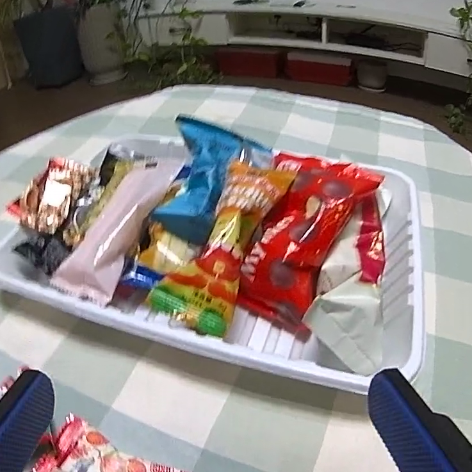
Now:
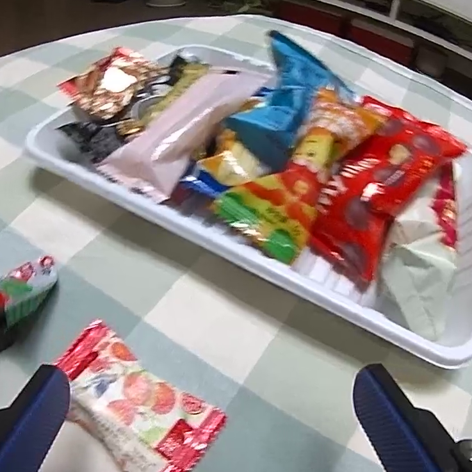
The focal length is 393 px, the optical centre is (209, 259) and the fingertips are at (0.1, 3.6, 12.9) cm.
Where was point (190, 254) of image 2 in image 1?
[141, 343]
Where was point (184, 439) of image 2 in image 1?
out of view
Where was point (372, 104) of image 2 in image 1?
[284, 161]
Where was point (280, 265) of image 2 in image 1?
[214, 340]
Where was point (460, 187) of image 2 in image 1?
[391, 213]
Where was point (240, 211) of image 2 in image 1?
[170, 300]
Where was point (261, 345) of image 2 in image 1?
[215, 410]
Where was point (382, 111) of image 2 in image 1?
[293, 167]
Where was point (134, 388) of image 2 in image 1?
[108, 466]
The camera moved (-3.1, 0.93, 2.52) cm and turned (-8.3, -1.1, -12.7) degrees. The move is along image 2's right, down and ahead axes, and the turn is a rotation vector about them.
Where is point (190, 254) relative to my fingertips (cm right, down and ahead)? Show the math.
Same point in image 1: (141, 343)
Lens distortion: small
With the camera's turn undone = (141, 343) rotated by (8.3, 1.1, 12.7) degrees = (140, 269)
Shift in x = 140 - 190 = -50 px
Pixels from centre = 140 - 209 = -69 px
Depth = (focal length × move right - pixels from centre × move ahead) / shift = (393 × (-3.1) - (-69) × 2.52) / (-50) = (-1218.3 - (-173.88)) / (-50) = -1044.42 / (-50) = 20.9 cm
Right of the camera = (x - centre x) × depth / focal length = (190 - 209) × 20.9 / 393 = -1.0 cm
Down from the camera = (y - centre y) × depth / focal length = (254 - 259) × 20.9 / 393 = -0.3 cm
From the fingertips = (right, down, depth) - fingertips = (-1.0, -0.3, 20.9) - (0.1, 3.6, 12.9) = (-1.1, -3.9, 8.0) cm
Would the fingertips close on that exact spot? no
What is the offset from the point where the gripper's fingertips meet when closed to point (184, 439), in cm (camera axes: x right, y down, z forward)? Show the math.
Same point in image 1: out of view, so can't triangulate
Depth ≈ 14.2 cm
Right of the camera ≈ -1.0 cm
Down from the camera ≈ 7.0 cm
From the fingertips = (right, down, depth) - fingertips = (-1.0, 7.0, 14.2) - (0.1, 3.6, 12.9) = (-1.1, 3.4, 1.3) cm
Would the fingertips close on that exact spot? no
